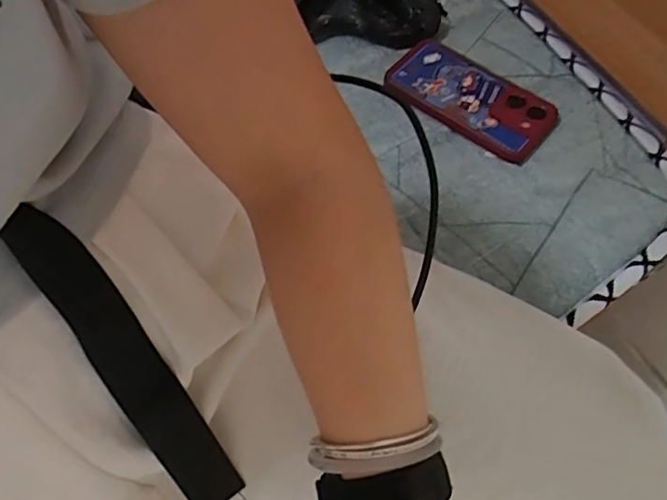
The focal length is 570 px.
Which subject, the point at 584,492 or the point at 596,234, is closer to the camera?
the point at 584,492

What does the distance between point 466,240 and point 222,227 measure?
24.3 centimetres

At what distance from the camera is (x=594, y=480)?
36.4 cm

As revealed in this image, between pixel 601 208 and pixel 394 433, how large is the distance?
1.171ft

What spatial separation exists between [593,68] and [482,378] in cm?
37.6

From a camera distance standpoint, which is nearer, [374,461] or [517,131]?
[374,461]

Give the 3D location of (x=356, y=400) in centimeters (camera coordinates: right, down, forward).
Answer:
(1.0, 6.1, 23.2)

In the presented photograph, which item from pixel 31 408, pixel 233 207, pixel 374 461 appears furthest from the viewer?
pixel 233 207

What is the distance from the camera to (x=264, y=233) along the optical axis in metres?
0.249

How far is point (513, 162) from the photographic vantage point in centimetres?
52.6

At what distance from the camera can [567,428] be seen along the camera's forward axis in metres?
0.374

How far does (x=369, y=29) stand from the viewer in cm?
60.2

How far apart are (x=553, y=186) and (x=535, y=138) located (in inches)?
2.01

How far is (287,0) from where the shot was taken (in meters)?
0.223

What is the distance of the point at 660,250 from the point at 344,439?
37.2cm

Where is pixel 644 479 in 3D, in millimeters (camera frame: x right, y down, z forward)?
(210, 155, 370)

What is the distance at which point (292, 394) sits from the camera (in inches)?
14.33

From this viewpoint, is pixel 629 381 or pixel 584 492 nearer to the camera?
pixel 584 492

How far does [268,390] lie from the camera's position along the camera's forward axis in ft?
1.194

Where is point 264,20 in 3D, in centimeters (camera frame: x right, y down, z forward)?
(-2.5, -8.5, 21.3)

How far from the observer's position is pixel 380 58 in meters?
0.604

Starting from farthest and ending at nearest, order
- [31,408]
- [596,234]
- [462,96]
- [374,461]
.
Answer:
[462,96], [596,234], [31,408], [374,461]

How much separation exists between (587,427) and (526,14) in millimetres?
438
